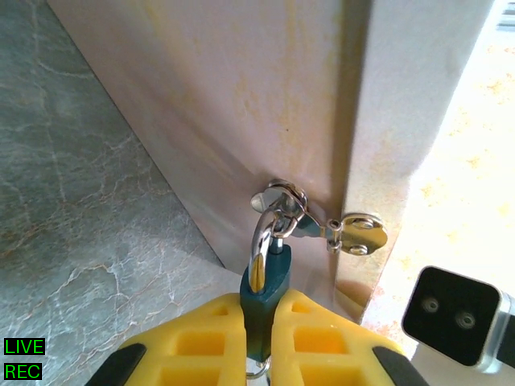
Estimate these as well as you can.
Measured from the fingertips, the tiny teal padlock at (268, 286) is 1.7 centimetres away.
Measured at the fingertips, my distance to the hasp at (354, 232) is 3.7 centimetres.
